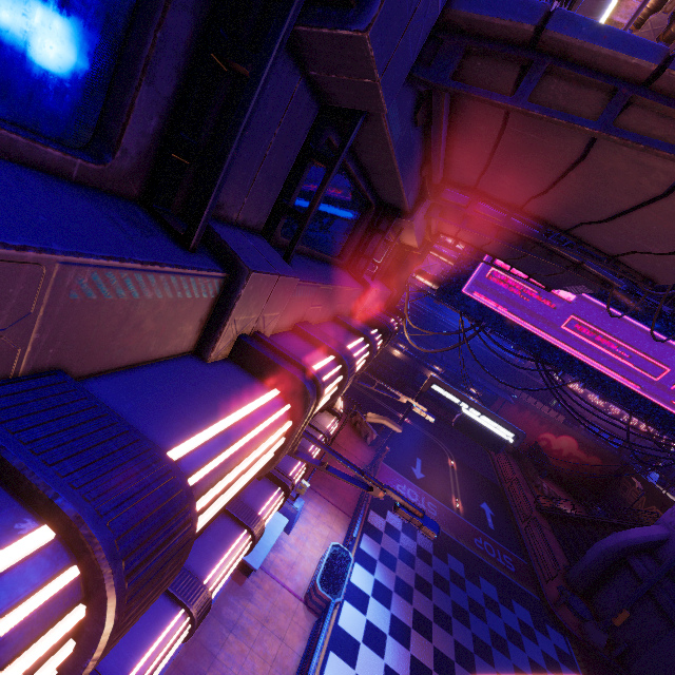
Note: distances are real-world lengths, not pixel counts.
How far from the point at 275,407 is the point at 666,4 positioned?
2043cm

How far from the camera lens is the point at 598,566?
64.5ft

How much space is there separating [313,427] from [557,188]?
968 cm

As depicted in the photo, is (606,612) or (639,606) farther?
(606,612)

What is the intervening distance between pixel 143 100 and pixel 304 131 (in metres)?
1.43

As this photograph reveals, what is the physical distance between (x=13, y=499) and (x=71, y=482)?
0.16m

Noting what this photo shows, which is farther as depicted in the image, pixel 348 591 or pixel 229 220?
pixel 348 591

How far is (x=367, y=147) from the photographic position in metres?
3.84

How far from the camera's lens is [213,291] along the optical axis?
2240 millimetres

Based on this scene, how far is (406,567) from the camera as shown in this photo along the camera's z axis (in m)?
15.2

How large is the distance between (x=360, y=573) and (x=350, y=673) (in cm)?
351

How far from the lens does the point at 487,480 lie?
28.8 metres

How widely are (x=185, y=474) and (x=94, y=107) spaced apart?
1.88 m

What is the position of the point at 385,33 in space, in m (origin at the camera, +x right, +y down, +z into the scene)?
(0.29, -1.85, 2.05)

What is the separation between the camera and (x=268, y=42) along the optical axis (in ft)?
5.77

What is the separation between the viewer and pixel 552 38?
96.5 inches

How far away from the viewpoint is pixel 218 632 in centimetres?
928

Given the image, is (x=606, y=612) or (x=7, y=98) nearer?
(x=7, y=98)

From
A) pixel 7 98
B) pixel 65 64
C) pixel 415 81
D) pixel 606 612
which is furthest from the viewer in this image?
pixel 606 612

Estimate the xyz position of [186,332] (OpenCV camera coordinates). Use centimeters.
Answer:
(-100, -3, 223)

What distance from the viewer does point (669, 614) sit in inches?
624

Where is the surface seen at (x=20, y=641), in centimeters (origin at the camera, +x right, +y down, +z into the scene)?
(-83, 80, 89)

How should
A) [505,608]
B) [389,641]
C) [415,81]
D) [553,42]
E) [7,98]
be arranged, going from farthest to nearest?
[505,608], [389,641], [415,81], [553,42], [7,98]
